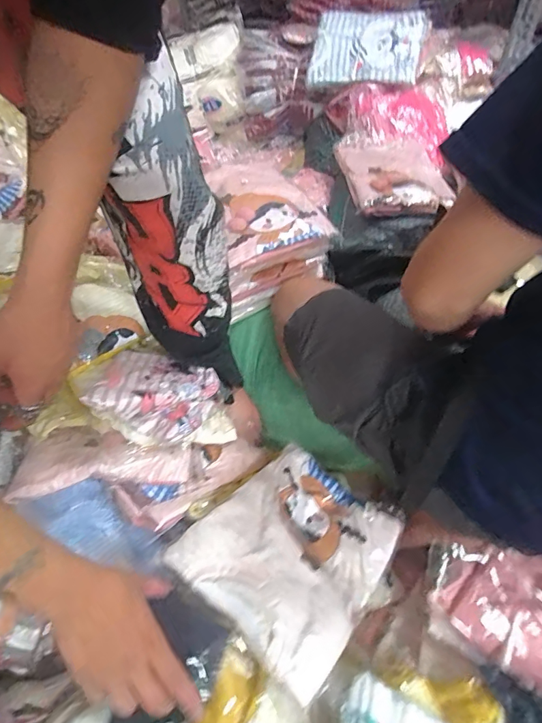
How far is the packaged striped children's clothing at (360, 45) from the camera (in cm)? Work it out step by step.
Opposite edges: (312, 50), (421, 49)
Physical size ≈ 26.9 cm
Apparent size = √((421 − 312)² + (50 − 49)²) = 109 px
Focal length ≈ 430 px
Depth = focal length × physical size ÷ apparent size = 430 × 26.9 ÷ 109 = 106.1 cm
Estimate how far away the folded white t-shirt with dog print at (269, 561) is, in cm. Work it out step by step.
Opposite edges: (196, 521), (335, 667)
Physical size ≈ 25.0 cm
Apparent size = √((335 − 196)² + (667 − 521)²) = 202 px
Depth = focal length × physical size ÷ apparent size = 430 × 25.0 ÷ 202 = 53.2 cm
